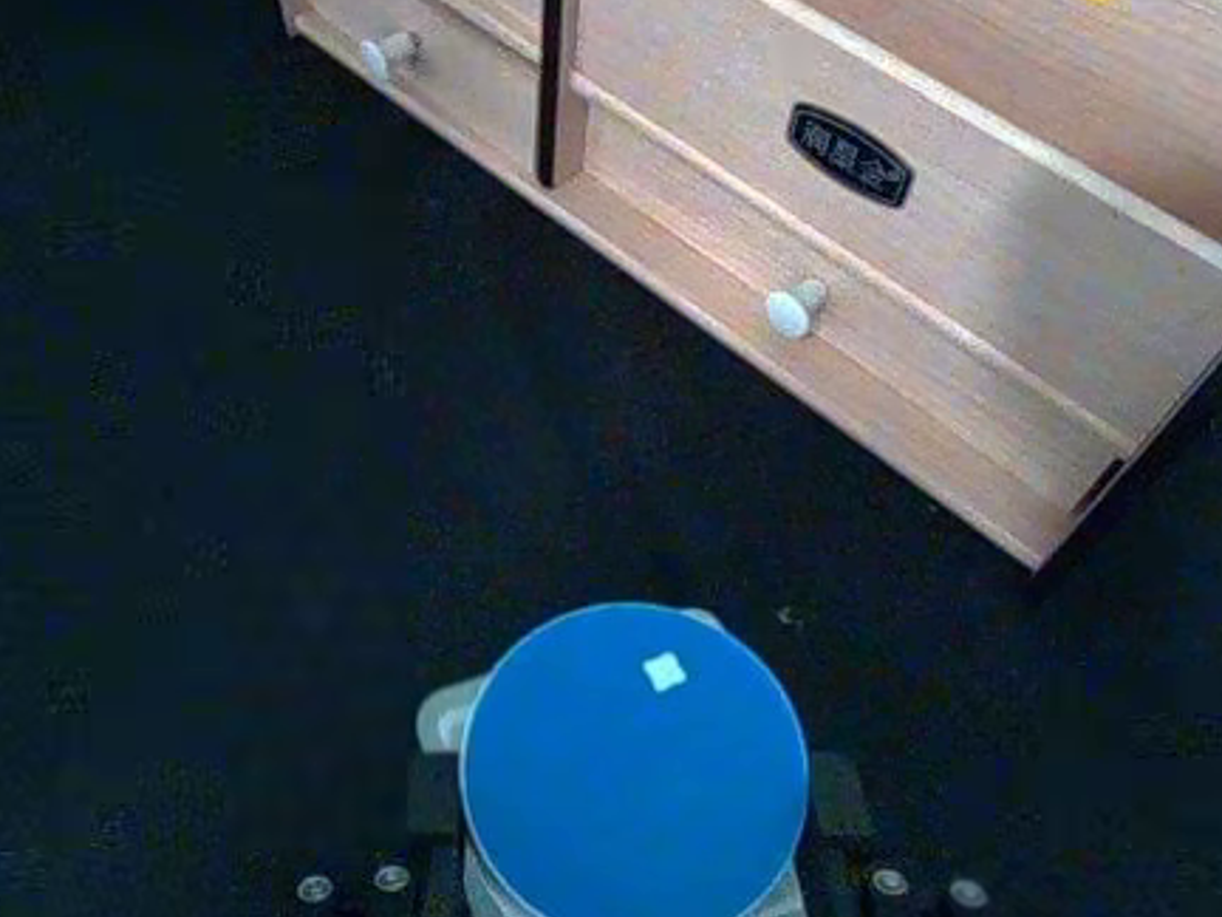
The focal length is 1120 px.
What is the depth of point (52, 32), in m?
0.343
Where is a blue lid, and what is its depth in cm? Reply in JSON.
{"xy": [635, 754], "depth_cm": 15.1}
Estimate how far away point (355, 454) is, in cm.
26.5
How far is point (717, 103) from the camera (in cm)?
25.0
